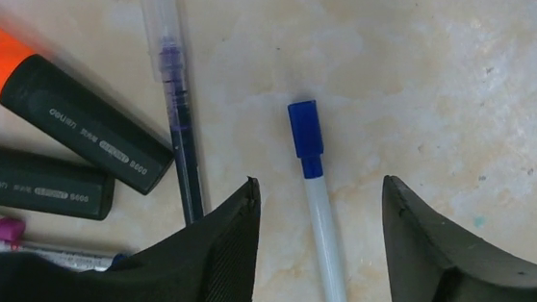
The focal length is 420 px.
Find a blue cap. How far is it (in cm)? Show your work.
Position in the image: (304, 122)
Opposite edges: (301, 102), (313, 177)
Apparent size = √((313 - 301)² + (177 - 102)²) = 76 px
True size ≈ 3.4 cm
Depth = focal length × true size / apparent size = 420 × 3.4 / 76 = 18.8 cm
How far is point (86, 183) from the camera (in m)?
0.183
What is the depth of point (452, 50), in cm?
18.2
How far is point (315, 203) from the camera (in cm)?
19.2
